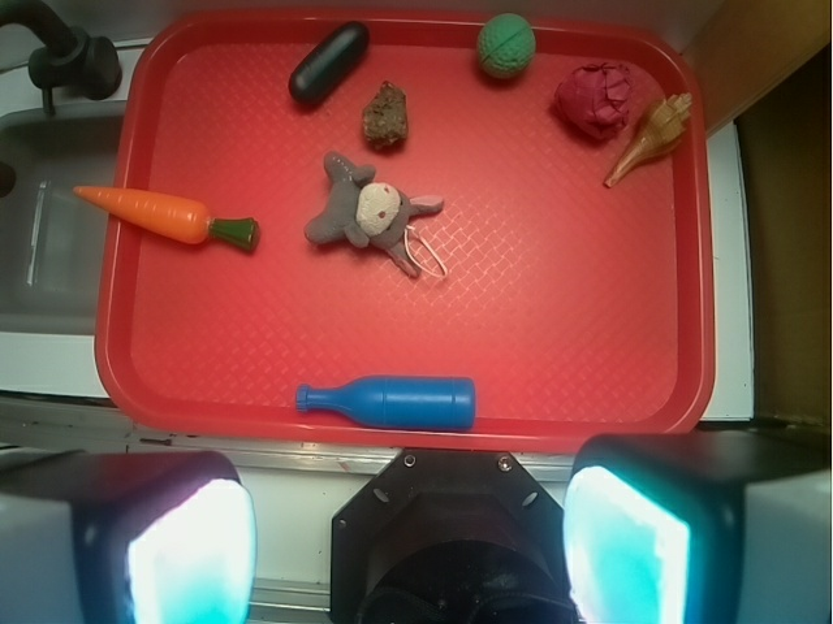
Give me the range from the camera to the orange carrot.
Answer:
278 millimeters.
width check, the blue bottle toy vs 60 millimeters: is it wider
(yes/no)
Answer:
No.
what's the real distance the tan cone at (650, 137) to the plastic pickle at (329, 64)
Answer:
227 millimeters.
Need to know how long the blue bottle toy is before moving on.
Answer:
111 millimeters.
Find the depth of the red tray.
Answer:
287 millimeters.
